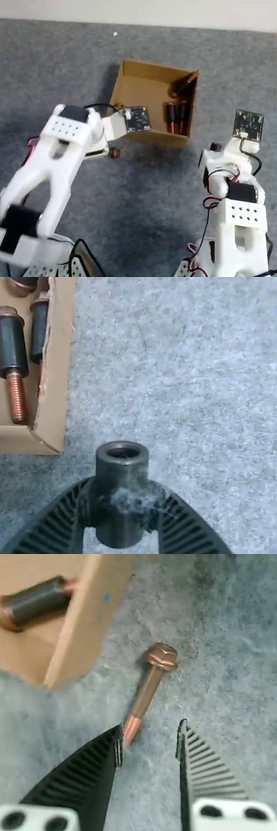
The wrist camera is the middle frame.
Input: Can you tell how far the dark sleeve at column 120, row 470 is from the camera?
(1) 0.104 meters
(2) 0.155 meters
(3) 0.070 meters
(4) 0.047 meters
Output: 1
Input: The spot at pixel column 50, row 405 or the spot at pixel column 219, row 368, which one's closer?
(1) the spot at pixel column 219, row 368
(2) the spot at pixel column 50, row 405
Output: 2
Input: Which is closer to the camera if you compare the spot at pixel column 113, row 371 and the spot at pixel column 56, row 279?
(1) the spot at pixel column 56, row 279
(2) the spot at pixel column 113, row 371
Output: 1
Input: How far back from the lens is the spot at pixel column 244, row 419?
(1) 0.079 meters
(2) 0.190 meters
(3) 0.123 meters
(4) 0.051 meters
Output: 2
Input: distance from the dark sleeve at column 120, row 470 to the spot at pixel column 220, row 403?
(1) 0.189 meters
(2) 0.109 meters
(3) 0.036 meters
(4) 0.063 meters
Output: 2
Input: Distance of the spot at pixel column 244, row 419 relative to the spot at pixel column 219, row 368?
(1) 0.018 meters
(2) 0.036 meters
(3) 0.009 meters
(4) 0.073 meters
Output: 2
